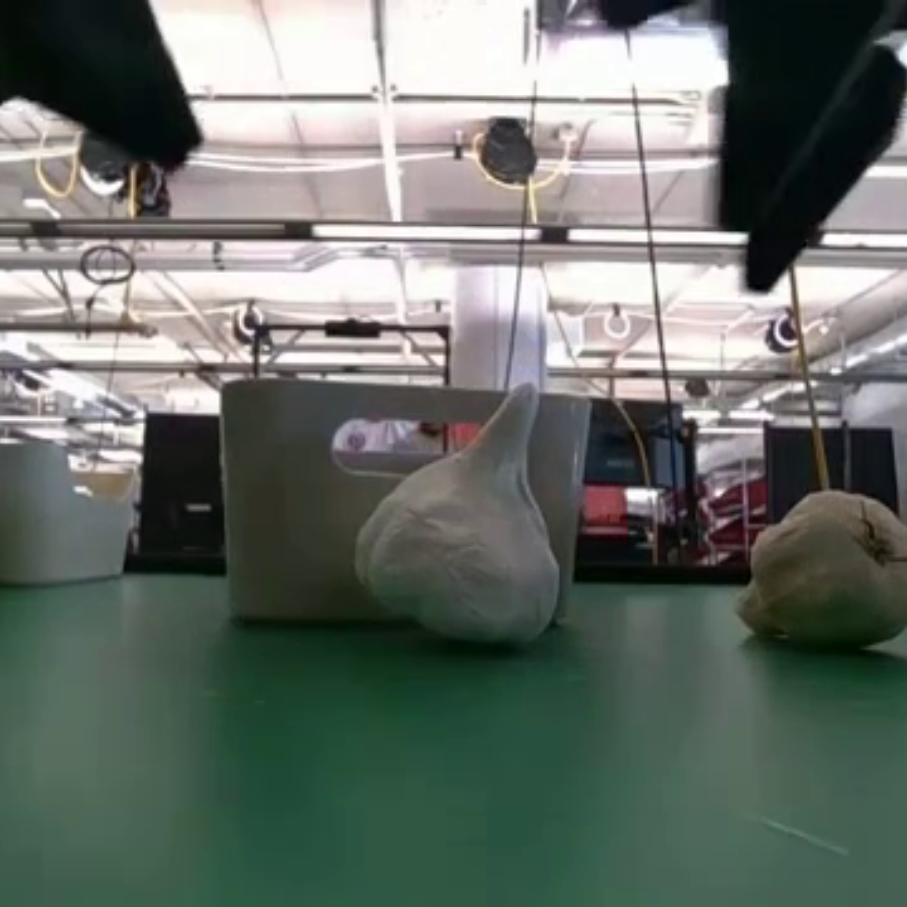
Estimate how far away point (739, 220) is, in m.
0.23
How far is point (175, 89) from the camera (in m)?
0.32
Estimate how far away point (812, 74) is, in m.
0.21
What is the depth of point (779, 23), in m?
0.21
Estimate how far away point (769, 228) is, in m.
0.30
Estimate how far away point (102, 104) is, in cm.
33.5
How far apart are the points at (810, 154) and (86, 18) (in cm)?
24.6
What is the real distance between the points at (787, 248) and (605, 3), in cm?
10.9
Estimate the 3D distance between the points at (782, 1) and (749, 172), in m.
0.04
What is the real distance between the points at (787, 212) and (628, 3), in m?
0.10
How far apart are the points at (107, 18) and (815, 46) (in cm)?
23.9
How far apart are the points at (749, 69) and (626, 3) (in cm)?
10.1
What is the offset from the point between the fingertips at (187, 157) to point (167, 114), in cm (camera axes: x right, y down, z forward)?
-0.2, -0.8, -2.2
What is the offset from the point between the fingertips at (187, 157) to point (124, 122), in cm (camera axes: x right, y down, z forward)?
-2.6, -1.5, 0.0
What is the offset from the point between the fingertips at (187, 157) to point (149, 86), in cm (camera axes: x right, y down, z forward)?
-0.7, -1.6, -2.8
